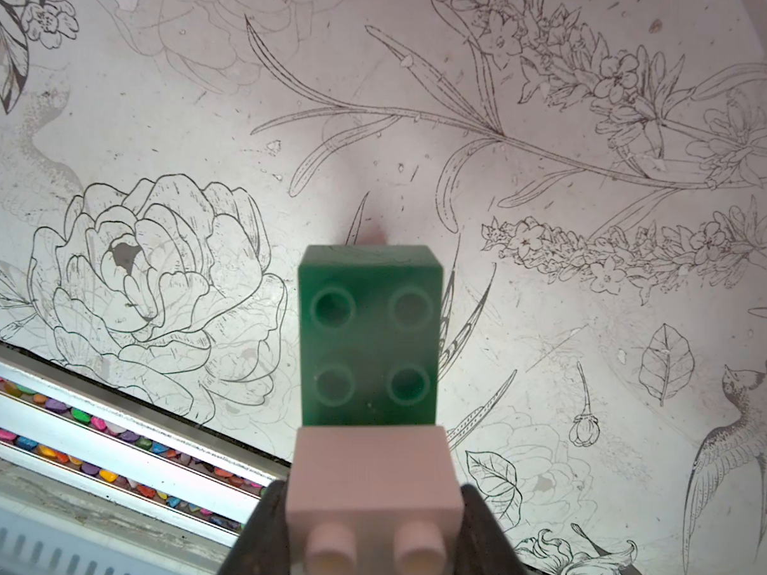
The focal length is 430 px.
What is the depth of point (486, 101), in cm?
21.1
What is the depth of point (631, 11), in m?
0.204
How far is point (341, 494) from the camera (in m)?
0.079
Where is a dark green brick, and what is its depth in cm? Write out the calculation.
Pixel: (370, 290)
Edges: (300, 335), (438, 335)
Apparent span = 438 - 300 = 138 px
Physical span ~ 3.0 cm
Depth = focal length * physical span / apparent span = 430 * 3.0 / 138 = 9.3 cm
